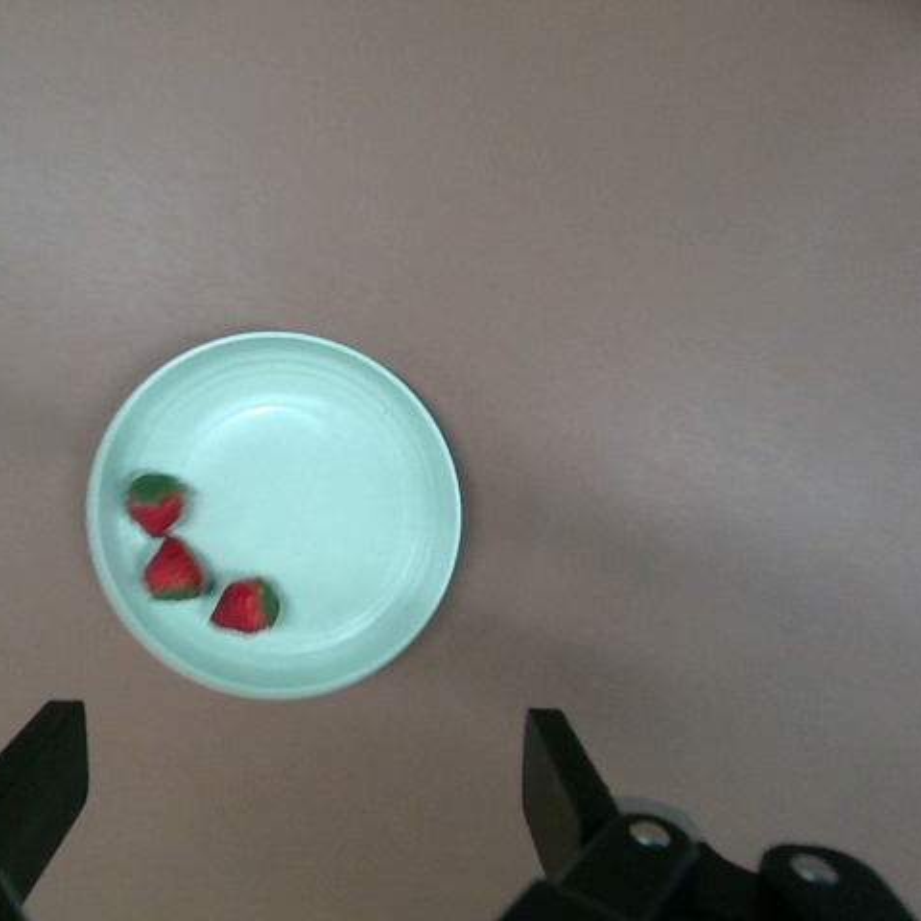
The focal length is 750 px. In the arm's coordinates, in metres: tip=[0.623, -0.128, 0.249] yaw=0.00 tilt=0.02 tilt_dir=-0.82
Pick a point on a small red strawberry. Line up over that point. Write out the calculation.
Small red strawberry: pixel (158, 494)
Going straight down, the gripper lands at: (330, 532)
Offset right in the image ≈ -0.090 m
Offset up in the image ≈ 0.027 m
Image right, in the arm's axes = (cos(yaw), sin(yaw)) = (cos(0.00), sin(0.00)) = (1.000, 0.000)
Image up, in the arm's axes = (-sin(yaw), cos(yaw)) = (0.000, 1.000)
Move = offset right × image right + offset up × image up = -0.090 × (1.000, 0.000) + 0.027 × (0.000, 1.000) = (-0.090, 0.027) m
Goal = tip + move = (0.623, -0.128) + (-0.090, 0.027) = (0.533, -0.101) m
Length of the move = √((-0.090)² + 0.027²) = 0.094 m
Lined up before the move (within 0.02 m)? 0.094 ≥ 0.02, so no
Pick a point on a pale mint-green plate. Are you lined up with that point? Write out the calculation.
Pale mint-green plate: pixel (315, 461)
Going straight down, the gripper lands at: (330, 532)
Offset right in the image ≈ -0.007 m
Offset up in the image ≈ 0.041 m
Image right, in the arm's axes = (cos(yaw), sin(yaw)) = (cos(0.00), sin(0.00)) = (1.000, 0.000)
Image up, in the arm's axes = (-sin(yaw), cos(yaw)) = (0.000, 1.000)
Move = offset right × image right + offset up × image up = -0.007 × (1.000, 0.000) + 0.041 × (0.000, 1.000) = (-0.007, 0.041) m
Goal = tip + move = (0.623, -0.128) + (-0.007, 0.041) = (0.616, -0.087) m
Length of the move = √((-0.007)² + 0.041²) = 0.042 m
Lined up (within 0.02 m)? 0.042 ≥ 0.02, so no
